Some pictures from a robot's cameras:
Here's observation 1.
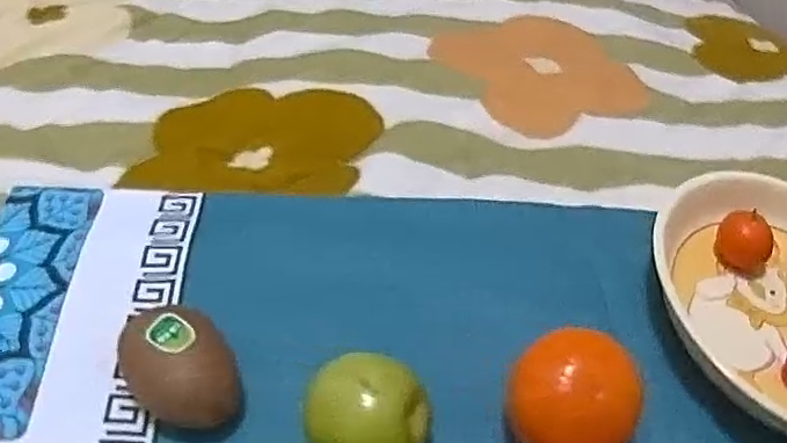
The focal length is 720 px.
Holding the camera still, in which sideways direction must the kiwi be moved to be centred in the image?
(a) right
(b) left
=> (a)
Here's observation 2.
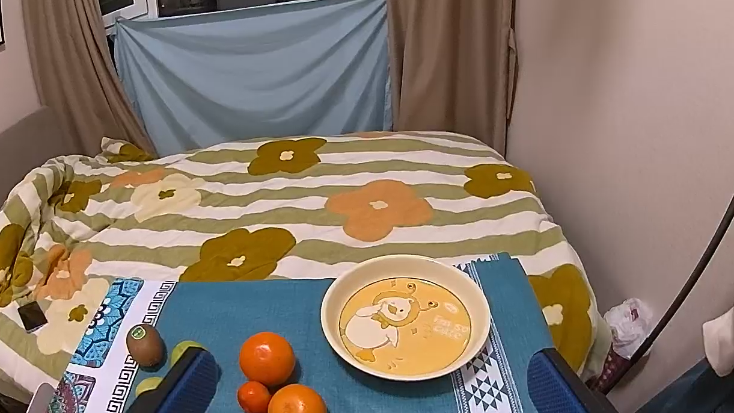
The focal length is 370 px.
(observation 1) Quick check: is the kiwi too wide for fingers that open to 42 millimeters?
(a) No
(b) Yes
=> (b)
